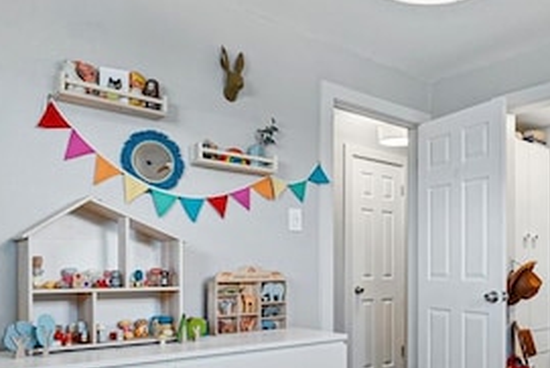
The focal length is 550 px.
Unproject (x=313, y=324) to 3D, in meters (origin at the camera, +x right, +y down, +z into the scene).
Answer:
(0.24, 0.85, 3.30)

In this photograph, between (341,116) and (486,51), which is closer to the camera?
(486,51)

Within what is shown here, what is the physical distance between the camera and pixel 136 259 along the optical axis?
9.25 ft

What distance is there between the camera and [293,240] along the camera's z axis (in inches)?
130

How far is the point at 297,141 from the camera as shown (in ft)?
11.2

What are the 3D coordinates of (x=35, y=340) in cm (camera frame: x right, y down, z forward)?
(-90, 63, 236)

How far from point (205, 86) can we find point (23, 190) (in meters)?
1.02

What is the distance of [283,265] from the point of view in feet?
10.6

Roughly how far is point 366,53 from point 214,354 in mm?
2302

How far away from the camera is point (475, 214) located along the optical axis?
3.43 metres

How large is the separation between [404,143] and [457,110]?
1.44 m

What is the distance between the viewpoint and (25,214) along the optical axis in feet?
8.55

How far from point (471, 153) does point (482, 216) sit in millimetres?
439

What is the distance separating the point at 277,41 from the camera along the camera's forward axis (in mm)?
3435

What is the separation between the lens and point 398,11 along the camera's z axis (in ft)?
10.5

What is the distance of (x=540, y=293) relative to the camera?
389 centimetres

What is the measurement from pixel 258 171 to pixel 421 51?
141cm

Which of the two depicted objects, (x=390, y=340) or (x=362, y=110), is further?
(x=390, y=340)

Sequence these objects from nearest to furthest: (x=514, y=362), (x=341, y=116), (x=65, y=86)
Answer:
1. (x=65, y=86)
2. (x=514, y=362)
3. (x=341, y=116)

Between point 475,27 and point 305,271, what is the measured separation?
5.77 feet

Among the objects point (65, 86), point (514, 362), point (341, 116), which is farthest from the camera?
point (341, 116)

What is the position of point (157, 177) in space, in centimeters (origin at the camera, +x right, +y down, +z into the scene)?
(-53, 0, 294)

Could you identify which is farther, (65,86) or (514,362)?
(514,362)
